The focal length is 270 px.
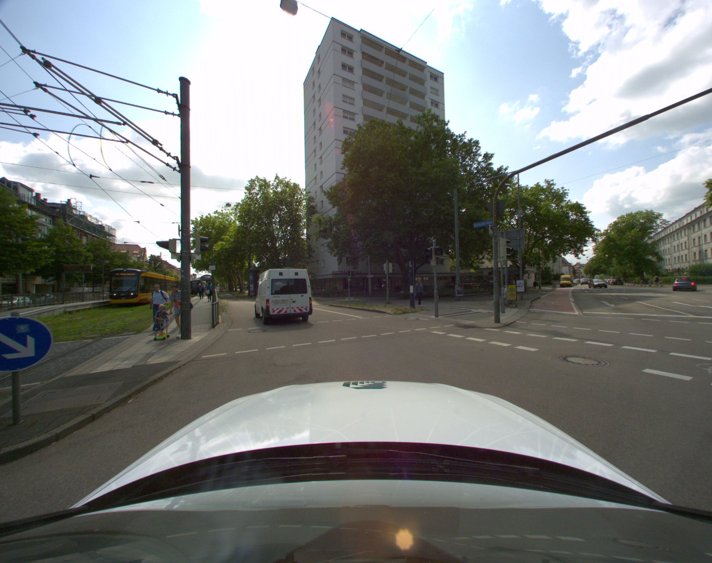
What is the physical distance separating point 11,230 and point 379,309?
4065cm

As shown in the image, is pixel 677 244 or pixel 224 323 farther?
pixel 677 244

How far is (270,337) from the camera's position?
8.42 m

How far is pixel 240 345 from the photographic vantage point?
739 cm

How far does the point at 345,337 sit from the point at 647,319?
1151 cm

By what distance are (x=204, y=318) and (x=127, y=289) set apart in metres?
17.2

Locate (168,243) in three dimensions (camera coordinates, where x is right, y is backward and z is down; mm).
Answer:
(-5735, -7924, -1072)

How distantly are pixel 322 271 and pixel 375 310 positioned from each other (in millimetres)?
36209

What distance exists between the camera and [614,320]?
33.6ft

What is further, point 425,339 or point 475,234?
point 475,234

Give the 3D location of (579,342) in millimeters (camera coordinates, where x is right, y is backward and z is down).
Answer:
(5472, -6674, 1542)

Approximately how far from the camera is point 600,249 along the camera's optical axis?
67366 millimetres

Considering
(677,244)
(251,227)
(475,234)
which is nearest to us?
(475,234)

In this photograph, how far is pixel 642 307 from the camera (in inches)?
563

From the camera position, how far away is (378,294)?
40.7 meters

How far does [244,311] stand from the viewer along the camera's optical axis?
1885 cm

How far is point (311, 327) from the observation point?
1022 cm

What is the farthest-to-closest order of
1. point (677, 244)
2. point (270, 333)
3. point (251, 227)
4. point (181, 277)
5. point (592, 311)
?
1. point (677, 244)
2. point (251, 227)
3. point (592, 311)
4. point (270, 333)
5. point (181, 277)

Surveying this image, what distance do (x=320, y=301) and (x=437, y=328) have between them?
20076mm

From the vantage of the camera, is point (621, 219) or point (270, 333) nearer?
point (270, 333)

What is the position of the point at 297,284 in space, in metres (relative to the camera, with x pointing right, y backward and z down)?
(-3.14, -13.26, 0.21)

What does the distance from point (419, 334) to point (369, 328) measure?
199cm

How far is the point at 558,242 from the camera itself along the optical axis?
36638mm
